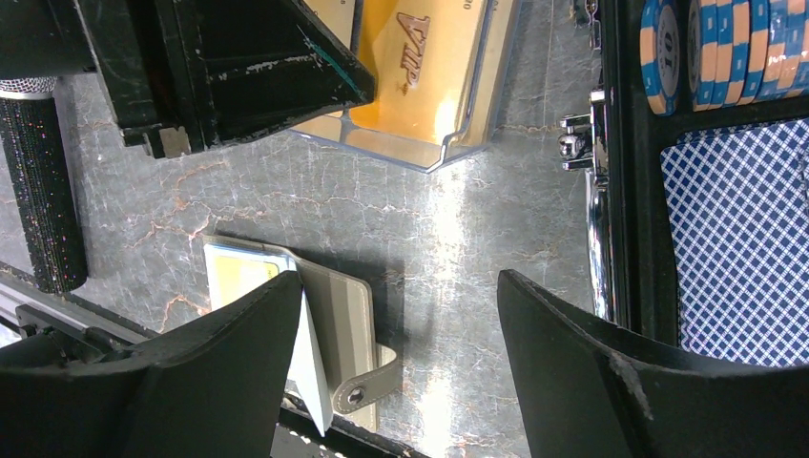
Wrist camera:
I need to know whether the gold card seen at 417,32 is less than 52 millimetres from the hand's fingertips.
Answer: no
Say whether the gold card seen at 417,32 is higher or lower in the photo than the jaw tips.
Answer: higher
